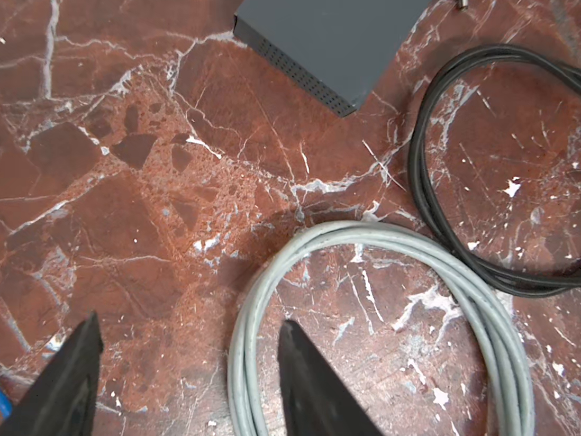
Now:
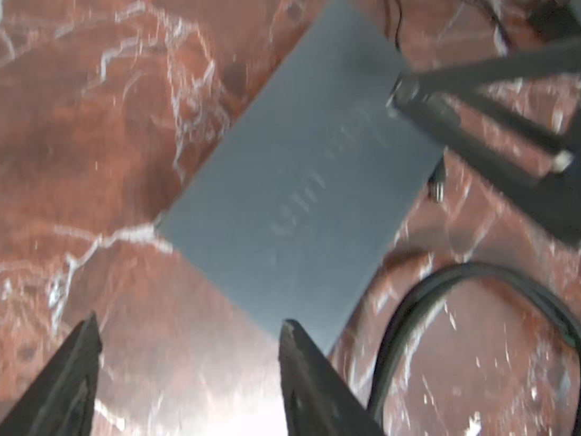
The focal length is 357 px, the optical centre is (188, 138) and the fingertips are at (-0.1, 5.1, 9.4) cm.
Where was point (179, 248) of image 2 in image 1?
[251, 45]
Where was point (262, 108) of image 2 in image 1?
out of view
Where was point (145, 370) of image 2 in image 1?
[233, 123]
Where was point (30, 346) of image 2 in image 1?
[157, 103]
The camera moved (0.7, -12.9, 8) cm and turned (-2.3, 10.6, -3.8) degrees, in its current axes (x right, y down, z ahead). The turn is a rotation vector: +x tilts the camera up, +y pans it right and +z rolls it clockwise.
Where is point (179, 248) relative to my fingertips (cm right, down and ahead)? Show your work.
Same point in image 1: (251, 45)
Lens distortion: small, but non-square pixels can throw off triangulation
Depth ≈ 16.5 cm
Right of the camera ≈ -0.4 cm
Down from the camera ≈ 4.8 cm
From the fingertips = (right, down, depth) − fingertips = (-0.4, 4.8, 16.5) − (-0.1, 5.1, 9.4) = (-0.3, -0.3, 7.1) cm
Between the fingers? no
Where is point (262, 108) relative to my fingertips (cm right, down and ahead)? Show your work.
Same point in image 1: out of view, so can't triangulate
Depth ≈ 18.0 cm
Right of the camera = (x − centre x) × depth / focal length = (262 − 188) × 18.0 / 357 = 3.7 cm
Down from the camera = (y − centre y) × depth / focal length = (108 − 138) × 18.0 / 357 = -1.5 cm
From the fingertips = (right, down, depth) − fingertips = (3.7, -1.5, 18.0) − (-0.1, 5.1, 9.4) = (3.8, -6.6, 8.6) cm
Between the fingers? no
